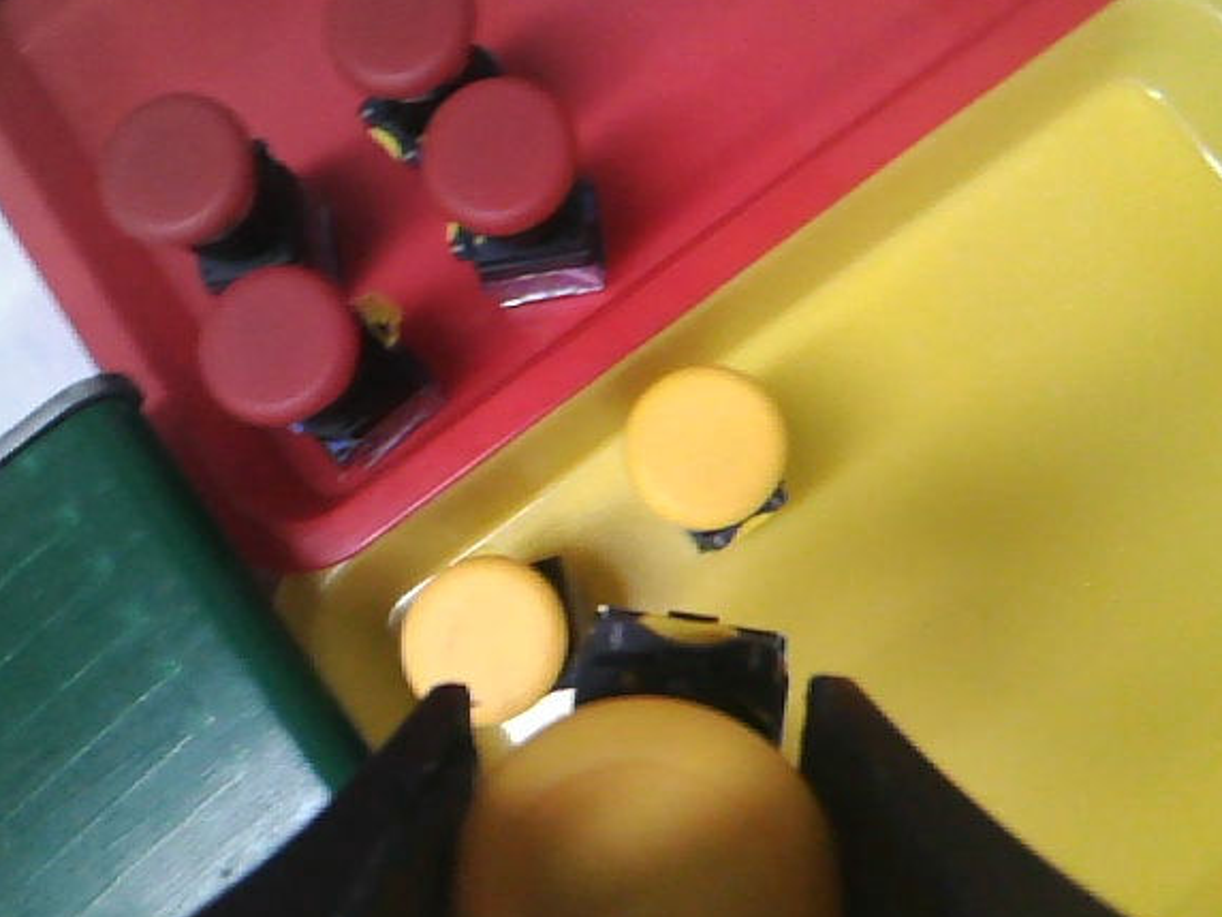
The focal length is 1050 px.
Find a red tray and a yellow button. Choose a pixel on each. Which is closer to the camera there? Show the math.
Red tray: at (733, 110), depth: about 33.0 cm
Yellow button: at (703, 430), depth: about 24.3 cm
Depths: 24.3 < 33.0
Closer to the camera: yellow button
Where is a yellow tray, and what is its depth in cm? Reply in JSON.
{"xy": [1041, 351], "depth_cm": 31.4}
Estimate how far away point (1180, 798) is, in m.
0.295
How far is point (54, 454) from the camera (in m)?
0.260
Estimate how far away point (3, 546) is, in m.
0.258
